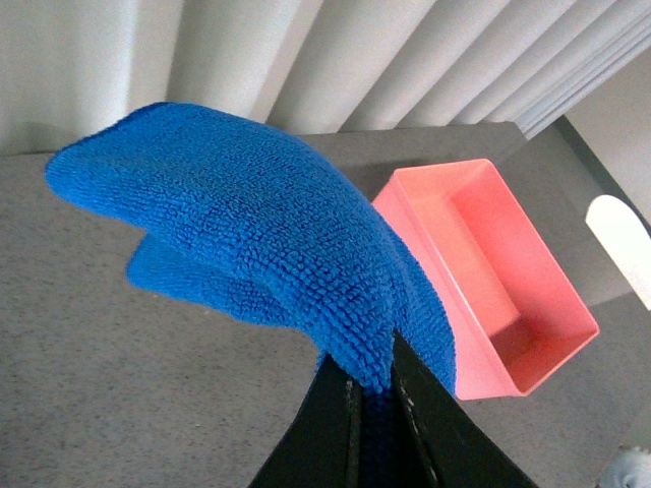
The camera sees the towel at 263,233 at a depth of 4.0 in.
The Euclidean distance from point 164,425 to the towel at 263,233 measures 13.7 in.
In this image, the depth of point 256,311 is roughly 5.4 in.
Seen from the camera, of point 164,425 and point 367,235 the further one is point 164,425.
Point 24,116 has a depth from the camera of 16.9 in.
From the viewpoint of this photo, point 259,160 is 5.4 in away.
